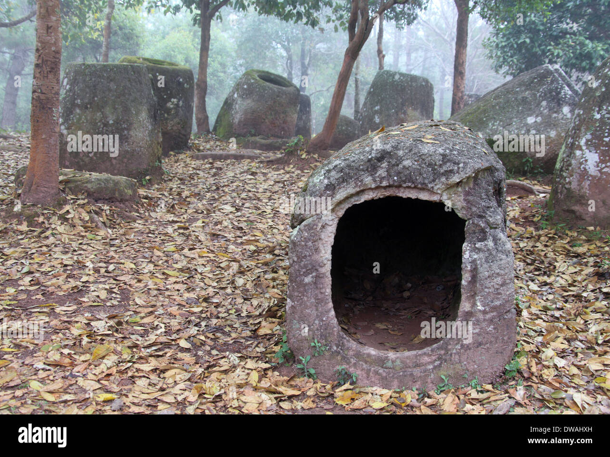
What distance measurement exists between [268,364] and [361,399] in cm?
80

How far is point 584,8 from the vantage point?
1304 cm

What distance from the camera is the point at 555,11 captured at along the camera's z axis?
13.2 m

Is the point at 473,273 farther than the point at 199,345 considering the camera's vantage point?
No

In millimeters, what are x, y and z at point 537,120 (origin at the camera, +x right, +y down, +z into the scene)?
(3682, -1719, 7639)

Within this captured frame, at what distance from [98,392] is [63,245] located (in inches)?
96.5

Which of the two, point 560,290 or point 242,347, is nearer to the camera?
point 242,347

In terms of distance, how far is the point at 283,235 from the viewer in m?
6.13

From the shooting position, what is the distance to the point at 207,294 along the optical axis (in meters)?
4.69

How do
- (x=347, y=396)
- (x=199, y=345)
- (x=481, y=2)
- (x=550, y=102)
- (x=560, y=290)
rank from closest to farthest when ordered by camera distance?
(x=347, y=396) → (x=199, y=345) → (x=560, y=290) → (x=550, y=102) → (x=481, y=2)

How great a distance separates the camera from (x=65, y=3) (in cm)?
1532

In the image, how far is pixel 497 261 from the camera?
3.29 m

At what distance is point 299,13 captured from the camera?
10.1 meters

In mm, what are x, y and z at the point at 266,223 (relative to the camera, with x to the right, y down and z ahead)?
(-511, -60, 6430)

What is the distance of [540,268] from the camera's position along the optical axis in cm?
512

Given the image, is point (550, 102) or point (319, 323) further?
point (550, 102)

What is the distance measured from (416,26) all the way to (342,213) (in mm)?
39467

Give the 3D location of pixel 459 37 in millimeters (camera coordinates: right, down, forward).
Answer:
(3455, -4296, 10795)

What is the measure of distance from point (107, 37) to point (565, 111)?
10.6 m

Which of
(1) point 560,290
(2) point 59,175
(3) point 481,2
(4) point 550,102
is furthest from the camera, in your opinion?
(3) point 481,2

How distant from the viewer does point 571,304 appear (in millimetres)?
4421

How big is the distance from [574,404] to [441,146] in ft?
6.37

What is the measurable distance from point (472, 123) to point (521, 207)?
226cm
